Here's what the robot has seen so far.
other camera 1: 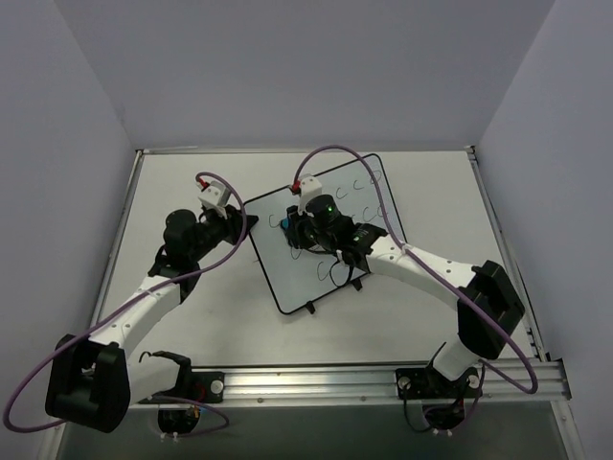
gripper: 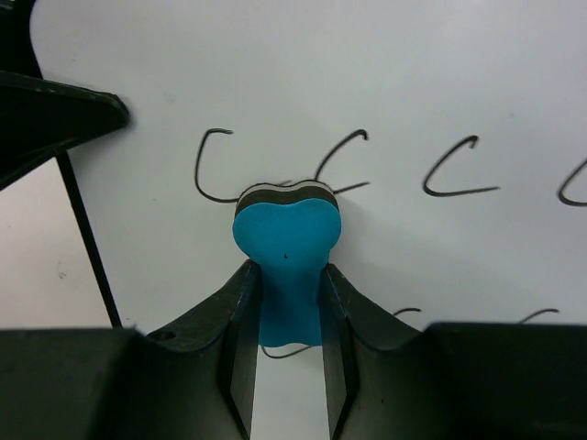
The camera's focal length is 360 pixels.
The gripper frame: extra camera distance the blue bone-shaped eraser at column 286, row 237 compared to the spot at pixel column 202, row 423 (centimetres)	6.7
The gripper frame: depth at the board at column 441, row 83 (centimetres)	12.9
